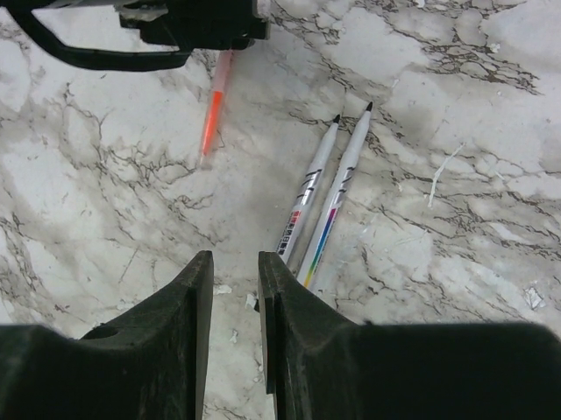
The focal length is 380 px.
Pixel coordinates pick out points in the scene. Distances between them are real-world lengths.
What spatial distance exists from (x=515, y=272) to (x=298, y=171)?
0.448 ft

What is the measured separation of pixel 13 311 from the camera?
0.290 meters

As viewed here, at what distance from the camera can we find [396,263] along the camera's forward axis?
23.0 centimetres

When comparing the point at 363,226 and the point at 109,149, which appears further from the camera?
the point at 109,149

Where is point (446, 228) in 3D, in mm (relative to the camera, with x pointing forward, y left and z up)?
(227, -96, -11)

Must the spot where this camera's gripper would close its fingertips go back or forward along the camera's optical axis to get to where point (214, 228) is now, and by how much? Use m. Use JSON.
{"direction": "forward", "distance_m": 0.112}

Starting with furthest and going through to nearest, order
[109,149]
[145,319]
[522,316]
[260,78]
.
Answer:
[109,149]
[260,78]
[522,316]
[145,319]

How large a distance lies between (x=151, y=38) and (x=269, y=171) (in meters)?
0.107

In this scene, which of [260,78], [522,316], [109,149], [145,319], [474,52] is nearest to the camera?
[145,319]

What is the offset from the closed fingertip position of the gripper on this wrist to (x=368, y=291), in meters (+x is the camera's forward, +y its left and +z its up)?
(0.084, -0.070, -0.030)

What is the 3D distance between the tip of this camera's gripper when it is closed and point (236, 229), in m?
0.109

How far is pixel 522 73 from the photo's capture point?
0.230 meters

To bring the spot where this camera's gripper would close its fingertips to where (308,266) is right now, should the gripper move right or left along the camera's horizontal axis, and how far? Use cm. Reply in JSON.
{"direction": "right", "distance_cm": 3.4}

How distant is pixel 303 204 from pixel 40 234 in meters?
0.217

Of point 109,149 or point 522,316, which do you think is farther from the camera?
point 109,149

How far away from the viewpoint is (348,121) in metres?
0.249

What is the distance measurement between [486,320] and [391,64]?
164mm

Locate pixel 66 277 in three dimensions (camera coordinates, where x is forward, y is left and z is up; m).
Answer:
(0.283, 0.167, -0.053)

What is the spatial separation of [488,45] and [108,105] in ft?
0.887

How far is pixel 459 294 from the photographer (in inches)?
8.69

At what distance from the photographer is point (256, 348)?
0.794 feet

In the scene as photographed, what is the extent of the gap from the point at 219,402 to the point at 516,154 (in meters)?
0.235

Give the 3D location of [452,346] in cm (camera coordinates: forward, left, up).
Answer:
(3.4, -1.5, -1.2)

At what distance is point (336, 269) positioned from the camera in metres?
0.238

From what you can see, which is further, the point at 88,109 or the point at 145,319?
the point at 88,109

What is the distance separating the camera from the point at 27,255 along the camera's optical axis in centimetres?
29.4

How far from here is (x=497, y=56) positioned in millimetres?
235
